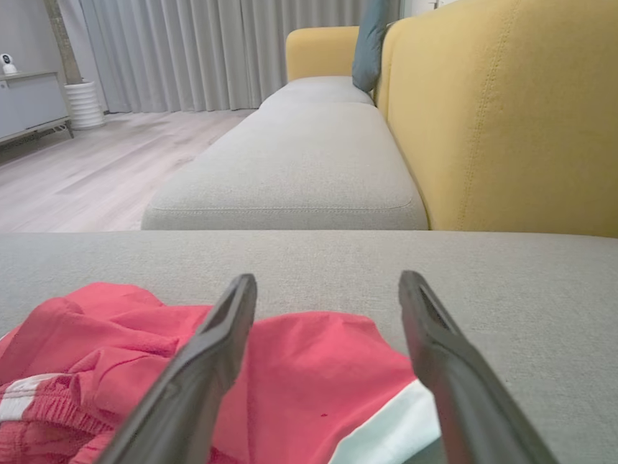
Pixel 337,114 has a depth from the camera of 4.2 feet.
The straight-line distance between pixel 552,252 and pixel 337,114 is 3.3 feet.
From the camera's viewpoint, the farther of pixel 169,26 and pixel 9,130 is pixel 169,26.
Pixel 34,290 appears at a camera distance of 1.2 feet.
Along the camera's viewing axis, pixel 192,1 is 11.2 feet out.
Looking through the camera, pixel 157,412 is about 0.2 feet away.
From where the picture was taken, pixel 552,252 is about 1.3 feet away.
